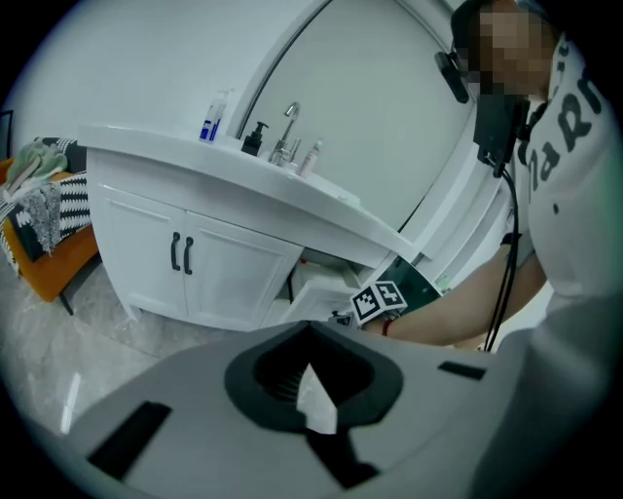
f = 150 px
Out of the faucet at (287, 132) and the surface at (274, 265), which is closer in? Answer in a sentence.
Measured from the camera, the closer of the faucet at (287, 132) and the surface at (274, 265) is the surface at (274, 265).

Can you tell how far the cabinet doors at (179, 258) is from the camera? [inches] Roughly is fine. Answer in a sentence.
The cabinet doors at (179, 258) are at a depth of 12 inches.

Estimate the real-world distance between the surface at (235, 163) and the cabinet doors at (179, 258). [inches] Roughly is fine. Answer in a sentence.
The distance of the surface at (235, 163) from the cabinet doors at (179, 258) is about 11 inches.

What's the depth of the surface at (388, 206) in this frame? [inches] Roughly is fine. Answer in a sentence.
From the look of it, the surface at (388, 206) is 45 inches from the camera.

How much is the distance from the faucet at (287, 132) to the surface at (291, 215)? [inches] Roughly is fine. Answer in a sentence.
Measured point to point, the faucet at (287, 132) and the surface at (291, 215) are 18 inches apart.

